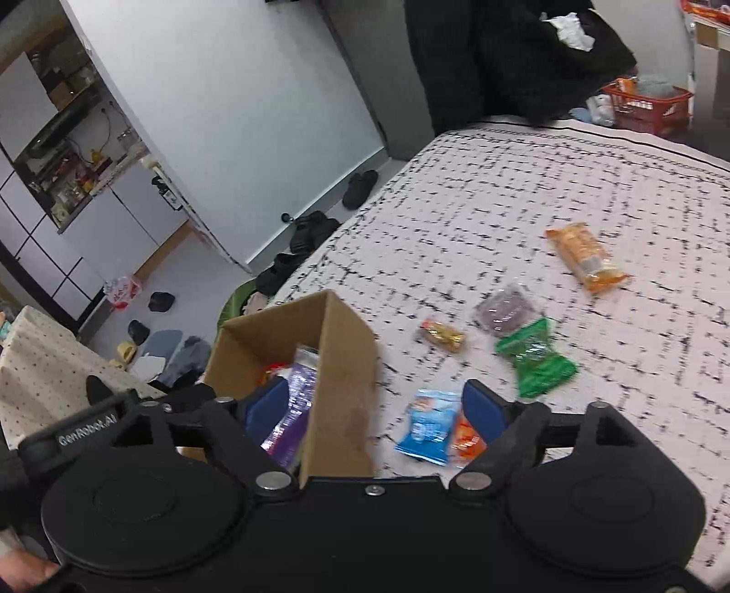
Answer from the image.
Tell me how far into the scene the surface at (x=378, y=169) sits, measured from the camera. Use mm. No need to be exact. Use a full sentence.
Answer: Seen from the camera, the surface at (x=378, y=169) lies at a depth of 1654 millimeters.
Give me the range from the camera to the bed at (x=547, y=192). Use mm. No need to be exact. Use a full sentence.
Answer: The distance between the lens and the bed at (x=547, y=192) is 399 millimeters.
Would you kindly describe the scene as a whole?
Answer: A black gripper is held over a wide, cloth-covered surface in an indoor room, with several colourful packets lying on the cloth and an open cardboard box beside them. Dark footwear is scattered on the floor near a white wall, and a cluttered kitchen area can be seen on the left.
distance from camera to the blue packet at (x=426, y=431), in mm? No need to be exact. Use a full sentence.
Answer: From the look of it, the blue packet at (x=426, y=431) is 263 millimeters from the camera.
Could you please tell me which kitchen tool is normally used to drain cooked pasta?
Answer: A colander
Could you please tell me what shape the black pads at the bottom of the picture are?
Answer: The black pads are round, like flat discs.
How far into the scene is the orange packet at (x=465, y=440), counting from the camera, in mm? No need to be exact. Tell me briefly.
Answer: The depth of the orange packet at (x=465, y=440) is 245 millimeters.
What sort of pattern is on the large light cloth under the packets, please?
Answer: Broken dark lines forming a grid
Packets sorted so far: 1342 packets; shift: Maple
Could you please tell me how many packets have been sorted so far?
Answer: So far, 1342 packets have been sorted.
